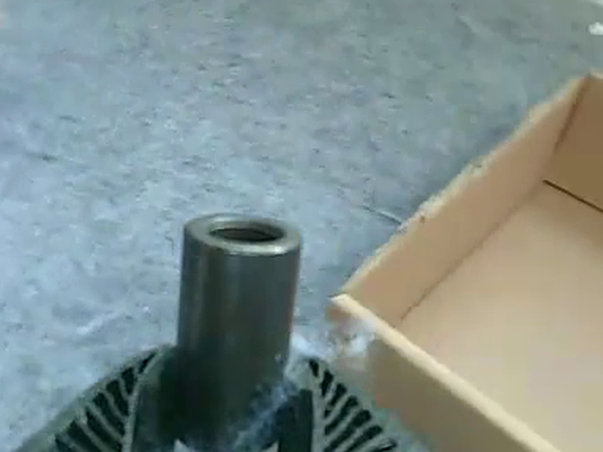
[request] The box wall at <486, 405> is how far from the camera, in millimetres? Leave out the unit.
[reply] 161
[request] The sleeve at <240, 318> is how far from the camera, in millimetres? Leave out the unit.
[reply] 108
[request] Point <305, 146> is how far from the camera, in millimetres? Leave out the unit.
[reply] 305
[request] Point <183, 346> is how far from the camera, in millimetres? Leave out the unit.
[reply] 114
